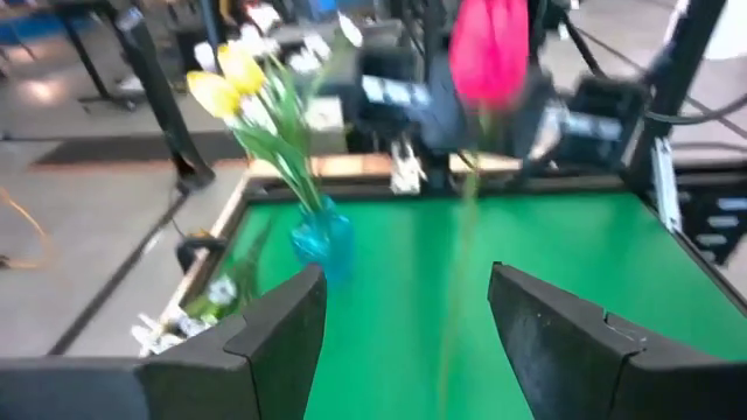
Is the teal vase within a radius of 630 mm around the gripper fingertips? Write 1 for yes and 0 for no.
Answer:
1
The artificial flower seen at (214, 92) - right of the hand or not? Write 1 for yes and 0 for no.
Answer:
0
How far back from the lens is the artificial flower seen at (214, 92)? [millimeters] Tell me briefly.
Answer:
Close to 337 mm.
